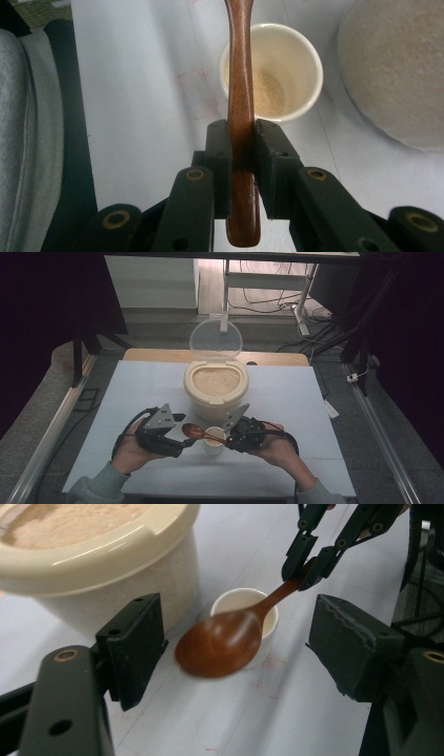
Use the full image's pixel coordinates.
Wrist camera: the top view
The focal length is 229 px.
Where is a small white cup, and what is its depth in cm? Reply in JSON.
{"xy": [281, 67], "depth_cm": 17.6}
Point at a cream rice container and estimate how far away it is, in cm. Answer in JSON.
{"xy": [393, 73], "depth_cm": 13.8}
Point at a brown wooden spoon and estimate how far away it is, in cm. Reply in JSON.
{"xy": [241, 99], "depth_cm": 9.4}
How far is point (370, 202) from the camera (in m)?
0.191
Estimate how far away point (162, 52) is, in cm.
20.7
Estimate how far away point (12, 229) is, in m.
0.229
